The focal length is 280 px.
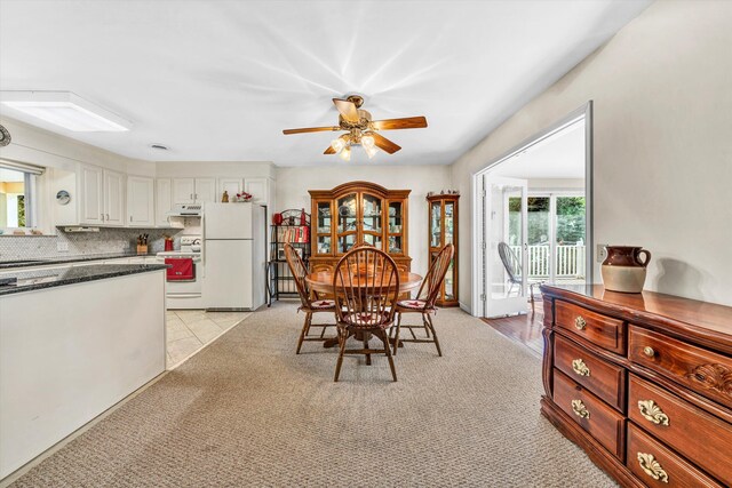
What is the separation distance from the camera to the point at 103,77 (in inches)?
82.4

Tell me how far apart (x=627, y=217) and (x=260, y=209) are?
4.22 meters

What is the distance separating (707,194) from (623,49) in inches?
37.8

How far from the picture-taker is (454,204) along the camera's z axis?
4277mm

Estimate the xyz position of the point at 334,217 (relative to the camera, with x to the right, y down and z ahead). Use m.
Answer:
(-0.49, -0.41, 4.28)

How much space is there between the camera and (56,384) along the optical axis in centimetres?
148

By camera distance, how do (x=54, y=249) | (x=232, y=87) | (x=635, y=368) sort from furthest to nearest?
(x=54, y=249) → (x=232, y=87) → (x=635, y=368)

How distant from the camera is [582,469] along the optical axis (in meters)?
1.29

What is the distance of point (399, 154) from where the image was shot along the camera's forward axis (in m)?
4.10

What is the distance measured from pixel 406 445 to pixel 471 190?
319cm

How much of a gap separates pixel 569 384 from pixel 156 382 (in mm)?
2744

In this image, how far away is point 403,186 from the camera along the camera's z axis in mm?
4688

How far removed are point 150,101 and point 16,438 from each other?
98.4 inches

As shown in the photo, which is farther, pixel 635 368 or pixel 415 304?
pixel 415 304

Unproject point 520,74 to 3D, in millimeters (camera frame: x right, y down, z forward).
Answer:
(1153, -1260, 2061)

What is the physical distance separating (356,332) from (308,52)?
2033 mm

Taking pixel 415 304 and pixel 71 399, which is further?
pixel 415 304

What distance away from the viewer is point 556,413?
1557mm

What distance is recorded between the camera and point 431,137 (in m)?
3.38

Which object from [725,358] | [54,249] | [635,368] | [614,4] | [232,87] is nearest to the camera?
[725,358]

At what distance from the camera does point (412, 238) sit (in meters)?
4.68

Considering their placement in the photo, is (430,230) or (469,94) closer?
(469,94)

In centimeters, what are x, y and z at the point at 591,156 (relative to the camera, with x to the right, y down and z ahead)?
(147, -57, 180)
